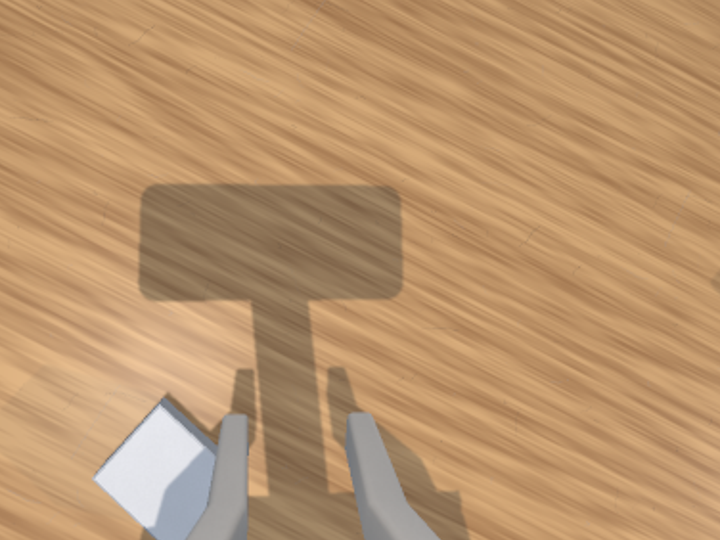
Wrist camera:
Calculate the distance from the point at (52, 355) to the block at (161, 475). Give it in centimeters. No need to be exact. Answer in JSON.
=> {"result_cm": 6}
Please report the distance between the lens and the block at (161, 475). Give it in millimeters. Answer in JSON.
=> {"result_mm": 174}
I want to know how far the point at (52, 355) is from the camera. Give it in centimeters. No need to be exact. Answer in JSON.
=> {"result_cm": 19}
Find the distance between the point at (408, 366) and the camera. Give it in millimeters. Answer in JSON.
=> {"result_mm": 226}
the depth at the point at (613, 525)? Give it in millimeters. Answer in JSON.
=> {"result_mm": 241}
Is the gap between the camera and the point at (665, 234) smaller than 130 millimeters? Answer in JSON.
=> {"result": false}
